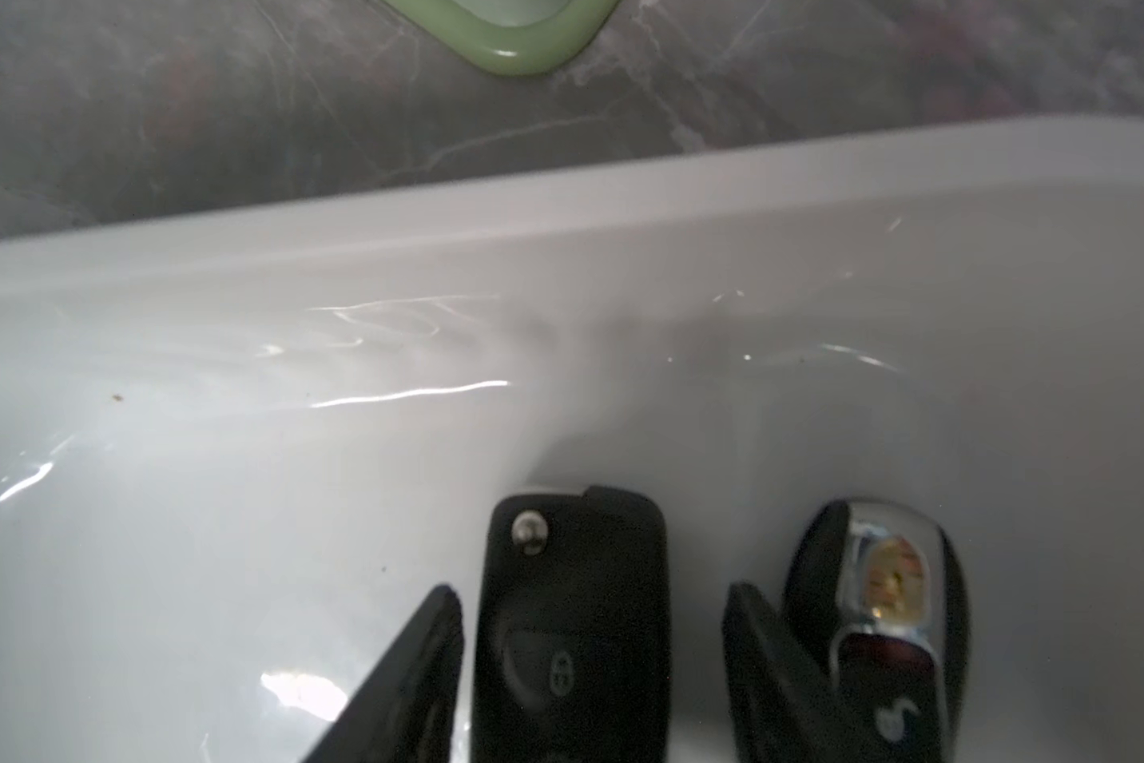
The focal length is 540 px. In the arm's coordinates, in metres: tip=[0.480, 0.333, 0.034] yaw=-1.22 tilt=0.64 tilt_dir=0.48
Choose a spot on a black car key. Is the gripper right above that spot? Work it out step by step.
Black car key: at (573, 639)
Going straight down, the gripper lands at: (577, 616)
Error right in the picture ~ 0.001 m
Error up in the picture ~ -0.001 m
Picture right, in the arm's axes = (cos(yaw), sin(yaw)) = (cos(-1.22), sin(-1.22)) = (0.344, -0.939)
Picture up, in the arm's axes = (-sin(yaw), cos(yaw)) = (0.939, 0.344)
Move = error right * picture right + error up * picture up = 0.001 * (0.344, -0.939) + (-0.001) * (0.939, 0.344) = (-0.001, -0.001) m
Goal = tip + move = (0.480, 0.333) + (-0.001, -0.001) = (0.479, 0.332) m
Distance to move = sqrt((-0.001)**2 + (-0.001)**2) = 0.001 m
Lined up (within 0.02 m)? 0.001 < 0.02, so yes
